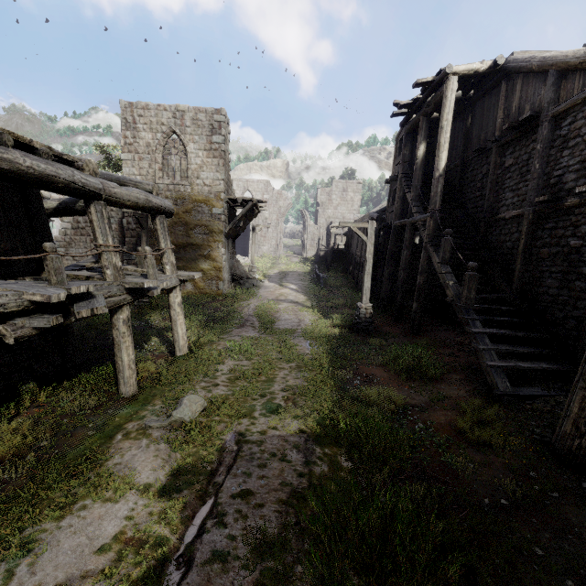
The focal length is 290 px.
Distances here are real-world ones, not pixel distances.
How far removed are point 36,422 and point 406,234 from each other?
48.5 feet

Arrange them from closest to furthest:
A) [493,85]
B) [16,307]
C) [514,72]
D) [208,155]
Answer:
1. [16,307]
2. [514,72]
3. [493,85]
4. [208,155]

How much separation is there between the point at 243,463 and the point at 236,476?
0.28 m

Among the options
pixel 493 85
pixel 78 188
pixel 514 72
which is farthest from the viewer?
pixel 493 85

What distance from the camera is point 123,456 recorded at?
15.7ft

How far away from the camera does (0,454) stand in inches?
192

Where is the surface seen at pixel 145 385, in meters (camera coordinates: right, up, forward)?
(-3.71, -2.33, 7.35)

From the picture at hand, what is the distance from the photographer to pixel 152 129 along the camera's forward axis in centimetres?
1739

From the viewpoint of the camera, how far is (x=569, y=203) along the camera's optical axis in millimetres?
8062

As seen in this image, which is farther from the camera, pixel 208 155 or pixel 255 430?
pixel 208 155

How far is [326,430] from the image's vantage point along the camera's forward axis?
577 centimetres

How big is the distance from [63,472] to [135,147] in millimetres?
18270

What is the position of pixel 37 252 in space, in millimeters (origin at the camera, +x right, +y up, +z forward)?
(-6312, 1005, 7227)

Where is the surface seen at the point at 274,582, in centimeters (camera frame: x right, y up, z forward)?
(-20, -302, 305)

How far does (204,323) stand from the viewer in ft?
43.0

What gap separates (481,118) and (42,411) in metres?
18.1

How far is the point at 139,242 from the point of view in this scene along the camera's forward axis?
18.2 m

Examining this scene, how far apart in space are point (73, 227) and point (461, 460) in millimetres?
23356

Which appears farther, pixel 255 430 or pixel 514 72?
pixel 514 72

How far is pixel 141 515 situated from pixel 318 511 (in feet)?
7.44

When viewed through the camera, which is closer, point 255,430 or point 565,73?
point 255,430

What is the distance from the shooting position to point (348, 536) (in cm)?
342

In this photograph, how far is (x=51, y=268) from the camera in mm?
5344
